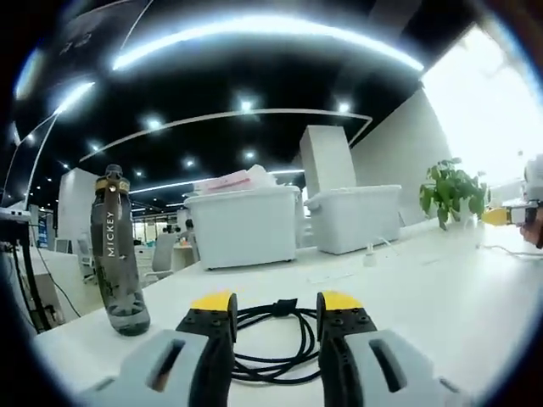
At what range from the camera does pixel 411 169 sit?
2318 millimetres

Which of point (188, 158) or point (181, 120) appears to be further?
point (188, 158)

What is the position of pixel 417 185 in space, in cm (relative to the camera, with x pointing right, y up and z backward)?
(226.9, 34.6, -221.9)

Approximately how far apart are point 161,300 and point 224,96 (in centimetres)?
288.5

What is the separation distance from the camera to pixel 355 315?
73mm

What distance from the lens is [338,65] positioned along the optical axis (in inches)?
71.21

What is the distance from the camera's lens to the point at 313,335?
162 millimetres

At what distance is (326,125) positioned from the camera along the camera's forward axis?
3333mm

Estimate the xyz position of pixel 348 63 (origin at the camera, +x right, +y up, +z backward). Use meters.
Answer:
(0.982, 1.988, -1.732)

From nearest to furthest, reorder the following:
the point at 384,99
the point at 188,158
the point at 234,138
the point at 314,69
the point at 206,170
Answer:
1. the point at 314,69
2. the point at 384,99
3. the point at 234,138
4. the point at 188,158
5. the point at 206,170

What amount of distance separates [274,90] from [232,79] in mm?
674

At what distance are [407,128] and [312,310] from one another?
10.867 feet

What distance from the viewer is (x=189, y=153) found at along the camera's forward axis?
3755 millimetres

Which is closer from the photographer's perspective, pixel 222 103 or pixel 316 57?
pixel 316 57

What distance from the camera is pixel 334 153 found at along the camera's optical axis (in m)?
3.01

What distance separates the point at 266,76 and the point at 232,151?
2.26 meters

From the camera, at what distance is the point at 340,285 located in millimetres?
323

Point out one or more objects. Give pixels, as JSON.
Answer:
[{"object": "black cable", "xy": [271, 339]}, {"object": "smoky translucent bottle", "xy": [116, 254]}, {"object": "white desk", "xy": [442, 298]}]
